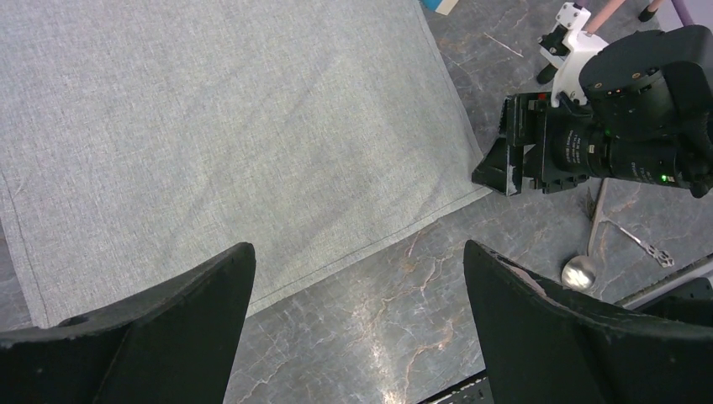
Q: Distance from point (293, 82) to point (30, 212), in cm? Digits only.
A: 27.1
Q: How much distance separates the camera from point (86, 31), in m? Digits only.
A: 0.353
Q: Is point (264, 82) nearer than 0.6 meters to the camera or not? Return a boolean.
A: True
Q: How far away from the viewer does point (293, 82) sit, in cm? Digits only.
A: 40.8
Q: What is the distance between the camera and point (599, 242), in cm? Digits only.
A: 50.0
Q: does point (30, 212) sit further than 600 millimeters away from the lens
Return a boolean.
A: False
